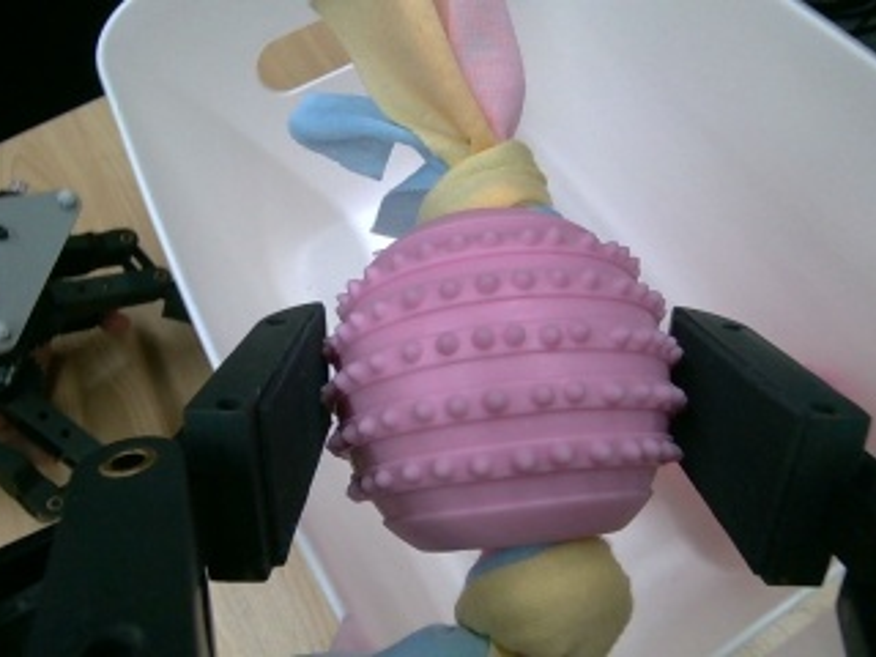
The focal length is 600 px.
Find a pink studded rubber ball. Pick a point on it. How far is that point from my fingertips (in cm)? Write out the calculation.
Where the fingertips would meet: at (495, 362), depth ≈ 11.2 cm
Pink studded rubber ball: at (502, 395), depth ≈ 7.3 cm
Forward = object depth − fingertip depth = 7.3 − 11.2 = -3.9 cm
Right of the fingertips ≈ -0.2 cm
Down from the fingertips ≈ 0.2 cm
Total distance = √(forward² + right² + down²) = √((-3.9)² + (-0.2)² + 0.2²) = 3.9 cm
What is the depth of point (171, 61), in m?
0.211
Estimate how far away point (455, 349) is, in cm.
7.6
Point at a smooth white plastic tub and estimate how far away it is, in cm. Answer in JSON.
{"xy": [817, 206], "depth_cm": 19.2}
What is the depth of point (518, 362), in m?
0.076
